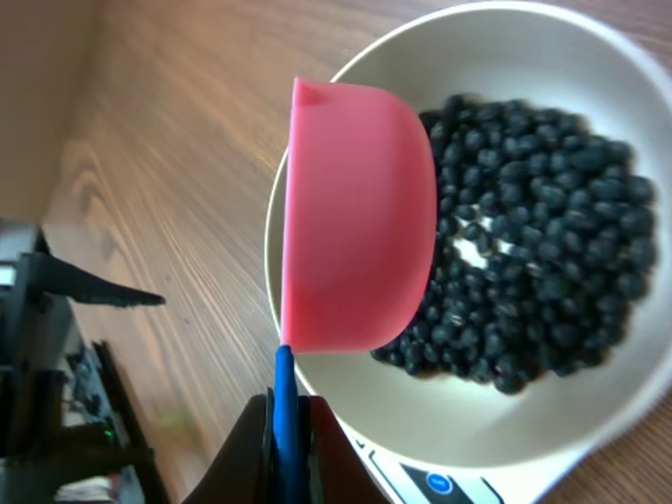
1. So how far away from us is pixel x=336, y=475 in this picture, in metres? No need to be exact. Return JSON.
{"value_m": 0.06}
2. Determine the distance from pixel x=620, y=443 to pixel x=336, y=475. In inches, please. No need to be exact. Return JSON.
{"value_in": 8}
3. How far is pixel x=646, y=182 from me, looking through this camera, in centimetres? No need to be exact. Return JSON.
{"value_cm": 17}
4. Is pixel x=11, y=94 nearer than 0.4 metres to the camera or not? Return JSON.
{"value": false}
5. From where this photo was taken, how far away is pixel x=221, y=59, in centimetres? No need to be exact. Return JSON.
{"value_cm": 45}
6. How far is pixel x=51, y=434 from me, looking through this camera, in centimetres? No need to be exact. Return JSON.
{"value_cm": 27}
